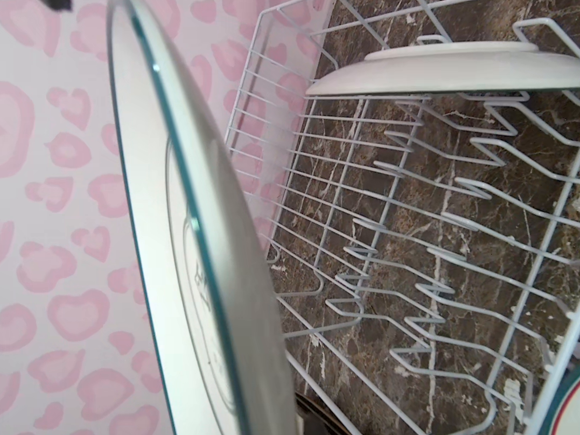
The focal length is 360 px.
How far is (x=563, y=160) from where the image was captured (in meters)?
0.279

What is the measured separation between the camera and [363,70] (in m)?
0.225

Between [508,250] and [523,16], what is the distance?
0.199 metres

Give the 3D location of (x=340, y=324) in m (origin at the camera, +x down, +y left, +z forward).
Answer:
(0.118, -0.058, 0.422)

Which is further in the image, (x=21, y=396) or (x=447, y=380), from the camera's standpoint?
(x=21, y=396)

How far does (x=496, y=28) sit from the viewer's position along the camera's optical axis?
347mm

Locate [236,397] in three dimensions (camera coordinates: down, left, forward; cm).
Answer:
(2.9, 0.9, 6.2)

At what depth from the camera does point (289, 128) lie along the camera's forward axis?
23.81 inches

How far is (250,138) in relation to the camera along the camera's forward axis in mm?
575

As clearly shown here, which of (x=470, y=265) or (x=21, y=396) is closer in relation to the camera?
(x=470, y=265)

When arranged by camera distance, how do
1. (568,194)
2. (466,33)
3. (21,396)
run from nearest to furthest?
1. (568,194)
2. (466,33)
3. (21,396)

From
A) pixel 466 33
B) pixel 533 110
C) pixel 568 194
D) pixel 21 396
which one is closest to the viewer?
pixel 568 194

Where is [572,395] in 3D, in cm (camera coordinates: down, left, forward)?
(10.4, -17.7, 22.4)

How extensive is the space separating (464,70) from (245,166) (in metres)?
0.421

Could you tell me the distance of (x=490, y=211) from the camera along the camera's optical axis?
12.38 inches

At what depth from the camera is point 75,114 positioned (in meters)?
0.456

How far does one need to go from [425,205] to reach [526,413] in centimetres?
18.5

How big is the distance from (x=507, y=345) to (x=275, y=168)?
421 mm

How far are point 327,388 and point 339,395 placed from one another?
0.066 ft

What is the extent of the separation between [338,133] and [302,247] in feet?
0.516

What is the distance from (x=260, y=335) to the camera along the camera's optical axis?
66mm

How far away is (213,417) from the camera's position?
6.75 inches

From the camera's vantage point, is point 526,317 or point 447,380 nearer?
point 526,317
